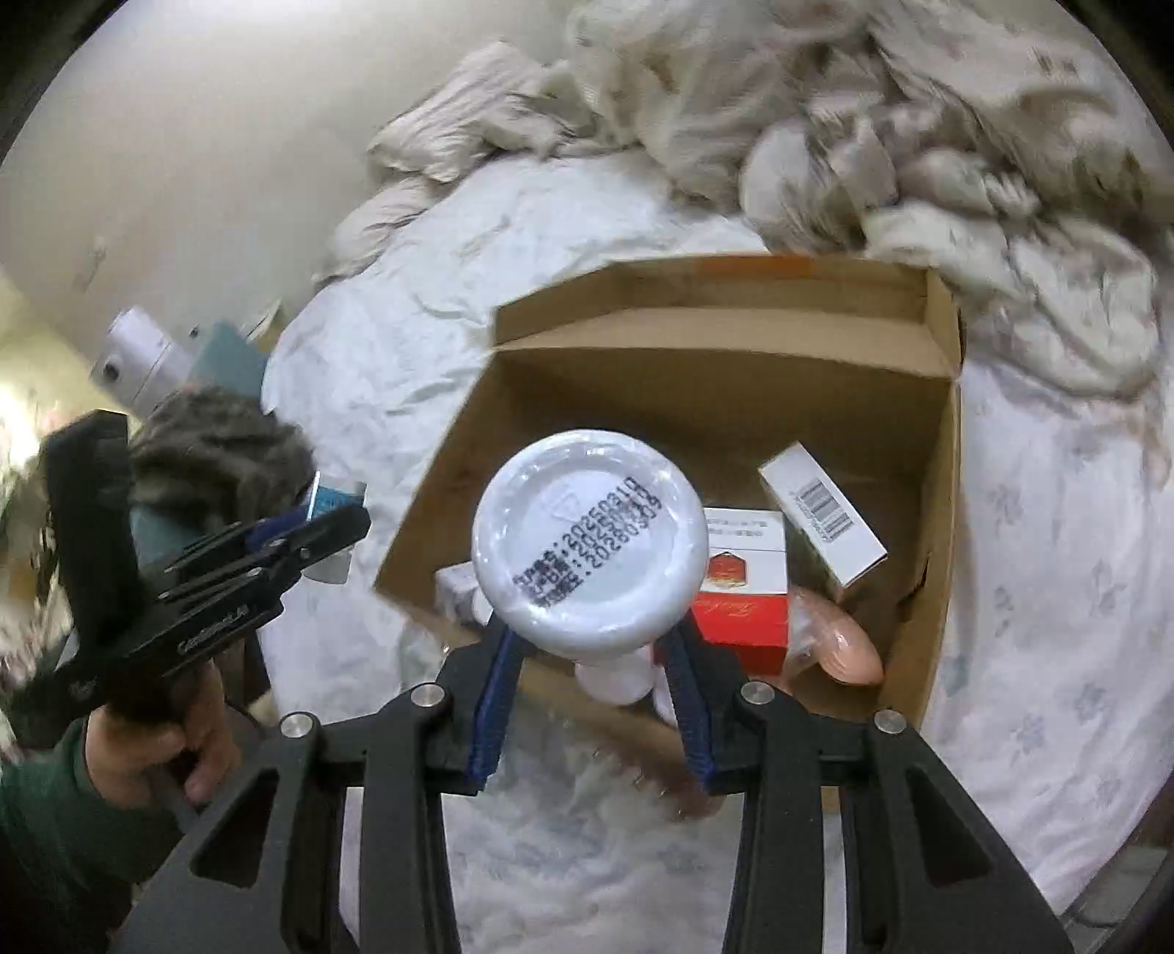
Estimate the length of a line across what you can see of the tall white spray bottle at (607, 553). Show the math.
True span ≈ 4.8 cm
Opposite edges: (485, 489), (693, 598)
Span in the image = √((693 - 485)² + (598 - 489)²) = 235 px
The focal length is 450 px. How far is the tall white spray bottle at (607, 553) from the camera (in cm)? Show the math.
Depth = focal length · true span / span in the image = 450 · 4.8 / 235 = 9.2 cm
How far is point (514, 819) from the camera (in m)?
0.23
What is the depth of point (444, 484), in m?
0.28
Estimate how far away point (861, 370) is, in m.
0.17
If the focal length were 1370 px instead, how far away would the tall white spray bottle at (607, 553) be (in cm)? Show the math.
Depth = focal length · true span / span in the image = 1370 · 4.8 / 235 = 28.0 cm
